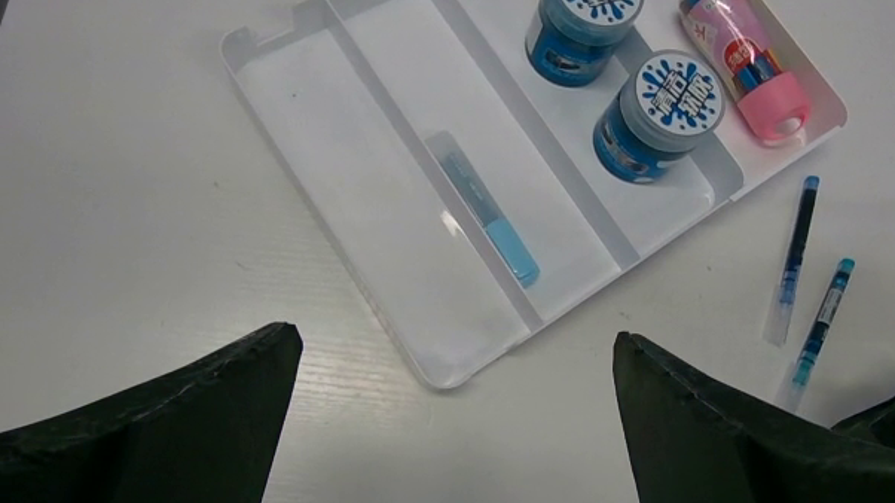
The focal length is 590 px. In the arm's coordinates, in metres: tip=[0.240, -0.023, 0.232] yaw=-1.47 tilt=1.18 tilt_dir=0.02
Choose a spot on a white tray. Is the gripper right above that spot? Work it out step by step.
White tray: at (408, 54)
Where the gripper would land: (398, 405)
Offset right in the image ≈ -0.005 m
Offset up in the image ≈ 0.247 m
Image right, in the arm's axes = (cos(yaw), sin(yaw)) = (cos(-1.47), sin(-1.47)) = (0.101, -0.995)
Image up, in the arm's axes = (-sin(yaw), cos(yaw)) = (0.995, 0.101)
Move = offset right * image right + offset up * image up = -0.005 * (0.101, -0.995) + 0.247 * (0.995, 0.101) = (0.245, 0.030) m
Target = tip + move = (0.240, -0.023) + (0.245, 0.030) = (0.485, 0.007) m
Distance to move = sqrt(0.245^2 + 0.030^2) = 0.247 m
Lined up (within 0.02 m)? 0.247 >= 0.02, so no
